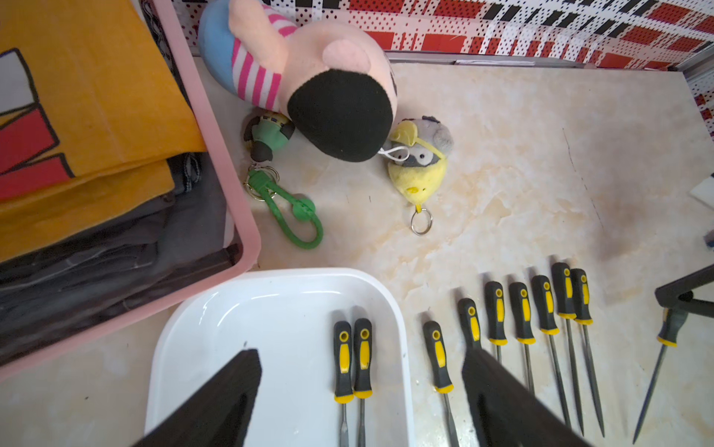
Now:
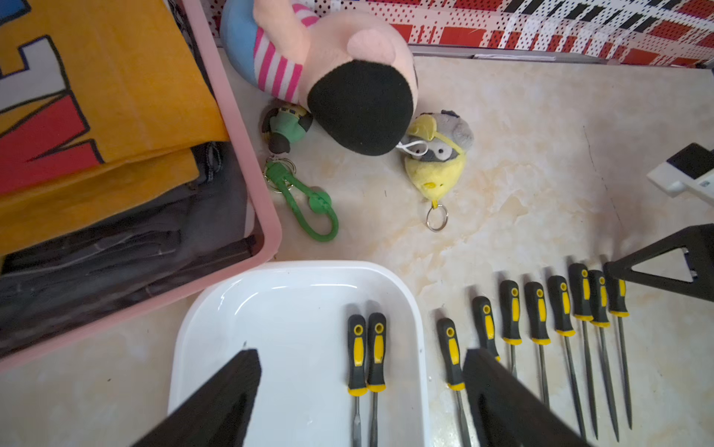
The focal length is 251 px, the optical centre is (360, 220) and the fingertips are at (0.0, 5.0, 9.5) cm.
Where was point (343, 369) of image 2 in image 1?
[329, 377]
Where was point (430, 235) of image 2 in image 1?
[415, 239]
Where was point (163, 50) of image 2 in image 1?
[137, 62]
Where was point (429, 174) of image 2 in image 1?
[412, 179]
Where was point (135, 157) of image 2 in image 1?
[107, 170]
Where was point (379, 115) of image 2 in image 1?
[357, 122]
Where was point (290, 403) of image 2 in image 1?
[277, 413]
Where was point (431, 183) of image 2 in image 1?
[414, 187]
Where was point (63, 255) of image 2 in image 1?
[33, 272]
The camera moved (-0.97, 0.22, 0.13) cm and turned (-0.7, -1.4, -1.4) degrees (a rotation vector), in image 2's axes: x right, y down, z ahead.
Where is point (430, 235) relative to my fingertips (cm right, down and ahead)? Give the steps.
Same point in image 1: (415, 239)
Lens distortion: small
Corrected for the turn = (415, 239) rotated by (0.7, 1.4, 1.4) degrees = (421, 237)
Parallax in x = 421 - 430 = -9 px, too small to triangulate
Estimated depth ~ 27.8 cm
Right of the camera ~ 7.8 cm
Down from the camera ~ 1.5 cm
Offset = (right, down, depth) - fingertips = (7.8, 1.5, 27.8) - (0.0, 5.0, 9.5) = (7.8, -3.5, 18.3) cm
If I closed now, would that point be between the fingertips? no
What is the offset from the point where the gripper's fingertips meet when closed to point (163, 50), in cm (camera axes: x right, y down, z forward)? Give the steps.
Same point in image 1: (137, 62)
Lens distortion: small
Corrected for the turn = (137, 62) rotated by (0.7, 1.4, 1.4) degrees = (150, 56)
Parallax in x = 150 - 163 = -13 px
Pixels from centre = 150 - 360 = -210 px
Depth = (focal length * move right - pixels from centre * move ahead) / parallax = (251 * (-0.97) - (-210) * 0.13) / (-13) = (-243.47 - (-27.3)) / (-13) = -216.17 / (-13) = 16.6 cm
Right of the camera ~ -13.0 cm
Down from the camera ~ -10.6 cm
Offset = (right, down, depth) - fingertips = (-13.0, -10.6, 16.6) - (0.0, 5.0, 9.5) = (-13.0, -15.6, 7.1) cm
If I closed now, would that point be between the fingertips? no
